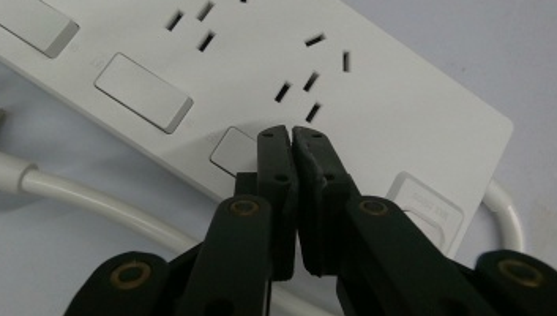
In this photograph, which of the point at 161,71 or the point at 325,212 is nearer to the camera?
the point at 325,212

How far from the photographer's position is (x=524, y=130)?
0.166 metres

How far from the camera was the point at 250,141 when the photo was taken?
0.374ft

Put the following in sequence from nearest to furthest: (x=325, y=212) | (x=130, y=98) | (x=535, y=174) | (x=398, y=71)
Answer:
(x=325, y=212)
(x=130, y=98)
(x=398, y=71)
(x=535, y=174)

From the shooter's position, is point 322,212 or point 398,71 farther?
point 398,71

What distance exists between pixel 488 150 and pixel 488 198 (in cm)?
2.6

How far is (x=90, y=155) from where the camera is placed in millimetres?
128

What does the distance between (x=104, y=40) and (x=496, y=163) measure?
0.147 meters

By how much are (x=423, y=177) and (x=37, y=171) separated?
0.424 feet

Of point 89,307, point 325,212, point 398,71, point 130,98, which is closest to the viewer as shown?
point 89,307

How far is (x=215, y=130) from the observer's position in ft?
0.371

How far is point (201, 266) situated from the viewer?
0.057m

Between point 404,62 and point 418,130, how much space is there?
0.026 meters

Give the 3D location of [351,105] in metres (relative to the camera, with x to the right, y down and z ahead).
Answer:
(0.026, -0.019, 0.124)

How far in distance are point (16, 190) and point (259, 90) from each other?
0.082 metres

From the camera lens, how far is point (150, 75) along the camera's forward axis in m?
0.110

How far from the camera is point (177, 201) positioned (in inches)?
5.19

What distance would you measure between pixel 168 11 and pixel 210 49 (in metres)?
0.020

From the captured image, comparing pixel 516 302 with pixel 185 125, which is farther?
pixel 185 125

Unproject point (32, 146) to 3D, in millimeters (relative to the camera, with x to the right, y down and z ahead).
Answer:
(-93, -4, 124)

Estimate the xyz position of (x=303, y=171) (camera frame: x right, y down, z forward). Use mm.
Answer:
(6, 3, 87)

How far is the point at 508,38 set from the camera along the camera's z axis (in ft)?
0.562

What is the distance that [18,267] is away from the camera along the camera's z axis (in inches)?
4.66
